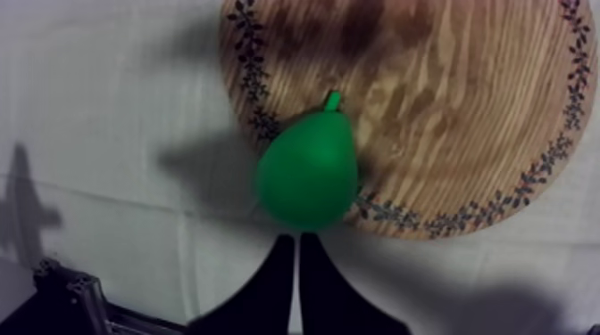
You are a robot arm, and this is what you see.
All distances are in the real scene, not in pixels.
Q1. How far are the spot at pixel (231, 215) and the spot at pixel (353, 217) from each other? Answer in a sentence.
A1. Between the spot at pixel (231, 215) and the spot at pixel (353, 217), the distance is 9.9 centimeters.

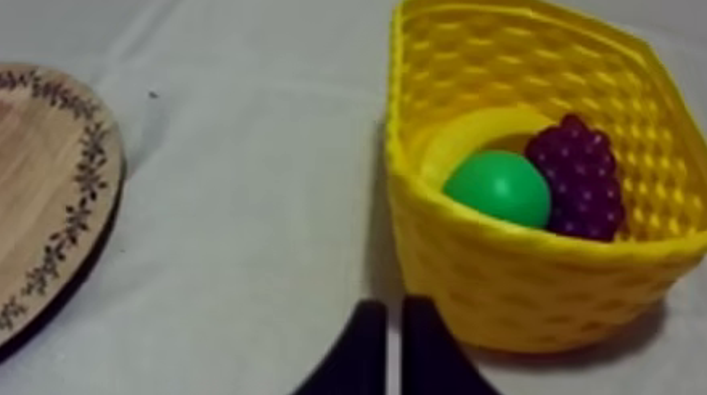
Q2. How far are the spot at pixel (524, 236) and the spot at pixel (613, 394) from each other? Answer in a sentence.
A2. Between the spot at pixel (524, 236) and the spot at pixel (613, 394), the distance is 13.7 centimeters.

